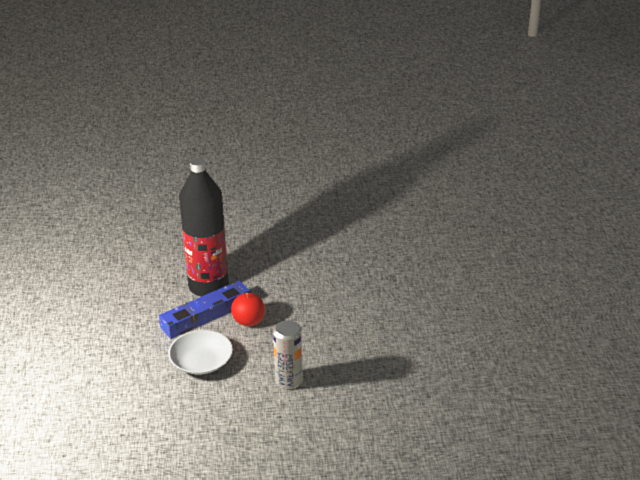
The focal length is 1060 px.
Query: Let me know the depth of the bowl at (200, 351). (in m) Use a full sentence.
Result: The depth of the bowl at (200, 351) is 2.12 m.
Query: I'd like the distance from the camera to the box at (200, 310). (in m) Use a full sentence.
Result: As far as I can tell, the box at (200, 310) is 2.18 m from the camera.
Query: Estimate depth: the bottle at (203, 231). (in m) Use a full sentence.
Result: In camera coordinates, the bottle at (203, 231) has a depth of 2.17 m.
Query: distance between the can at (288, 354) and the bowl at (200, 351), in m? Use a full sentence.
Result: A straight line from the can at (288, 354) to the bowl at (200, 351) would be 0.23 m long.
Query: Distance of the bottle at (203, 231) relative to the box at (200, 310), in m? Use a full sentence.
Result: The actual distance between the box at (200, 310) and the bottle at (203, 231) is close to 0.16 m.
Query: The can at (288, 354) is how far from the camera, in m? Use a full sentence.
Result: From the lens, the can at (288, 354) is about 1.98 m away.
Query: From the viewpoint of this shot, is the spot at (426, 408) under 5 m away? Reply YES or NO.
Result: YES
